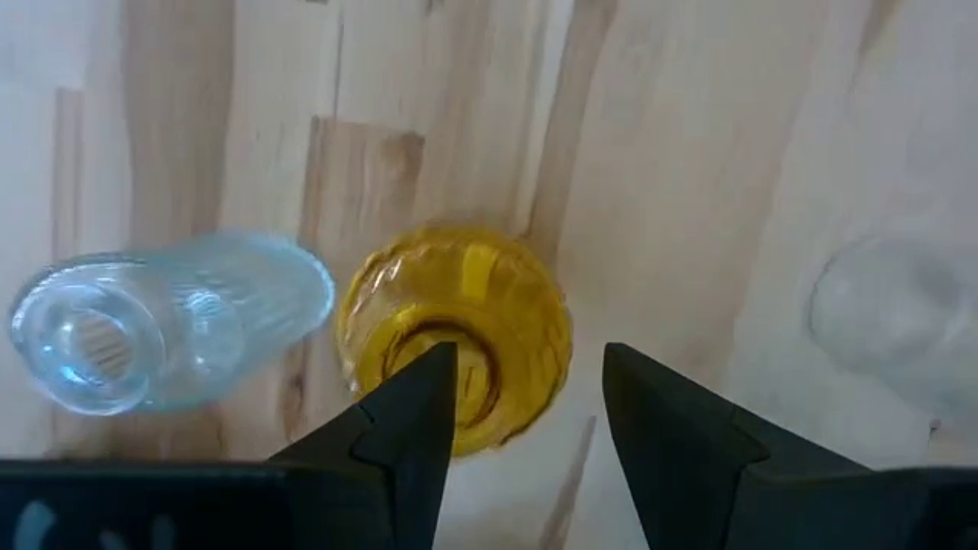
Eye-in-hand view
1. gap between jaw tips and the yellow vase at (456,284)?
Approximately 26 mm.
